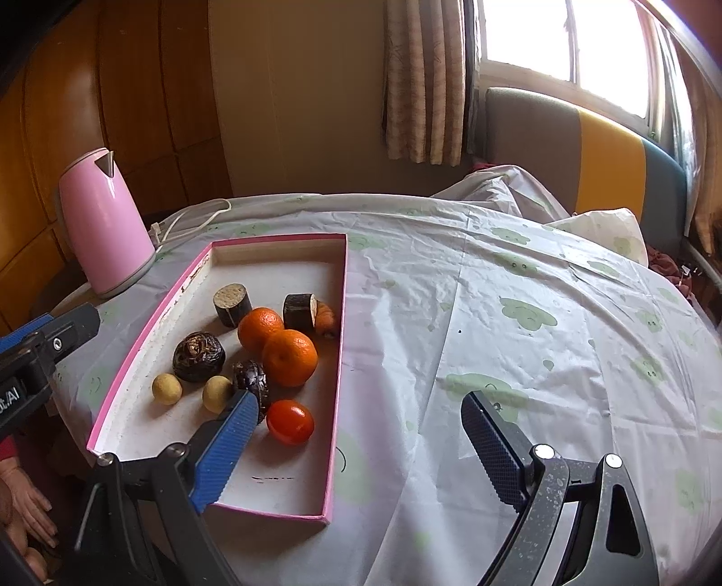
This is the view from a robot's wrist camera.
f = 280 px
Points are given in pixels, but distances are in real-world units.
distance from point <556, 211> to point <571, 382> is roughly 679 mm
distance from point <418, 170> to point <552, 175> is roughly 604 mm
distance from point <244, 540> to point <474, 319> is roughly 264 mm
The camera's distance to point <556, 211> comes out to 616 mm.
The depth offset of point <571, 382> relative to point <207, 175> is -1142 mm.
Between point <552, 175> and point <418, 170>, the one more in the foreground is point <552, 175>.
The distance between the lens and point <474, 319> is 255 mm.
